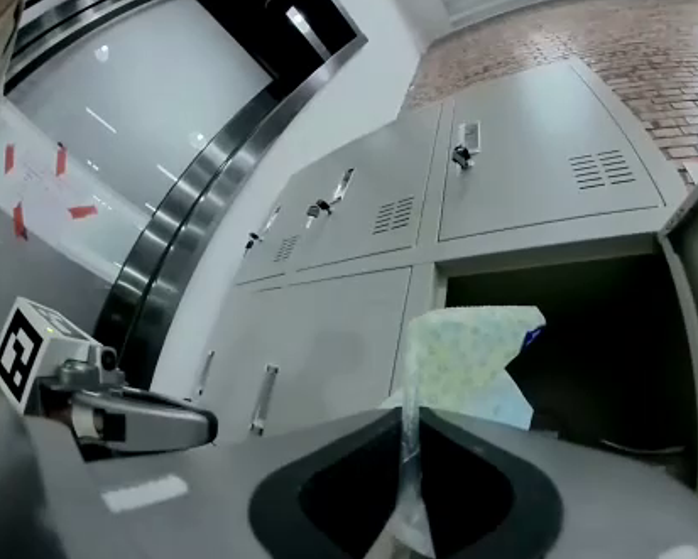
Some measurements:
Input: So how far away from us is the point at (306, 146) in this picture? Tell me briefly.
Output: The point at (306, 146) sits about 99.1 centimetres away.
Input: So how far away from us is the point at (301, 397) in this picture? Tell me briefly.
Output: The point at (301, 397) sits about 32.9 centimetres away.
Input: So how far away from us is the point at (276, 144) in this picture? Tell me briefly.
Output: The point at (276, 144) sits about 88.6 centimetres away.
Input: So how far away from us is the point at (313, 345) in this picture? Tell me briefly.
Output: The point at (313, 345) sits about 36.2 centimetres away.
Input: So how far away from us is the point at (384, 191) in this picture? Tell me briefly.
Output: The point at (384, 191) sits about 43.9 centimetres away.
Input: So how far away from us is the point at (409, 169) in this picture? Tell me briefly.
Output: The point at (409, 169) sits about 42.4 centimetres away.
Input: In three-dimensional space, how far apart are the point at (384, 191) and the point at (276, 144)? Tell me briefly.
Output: 64.5 centimetres
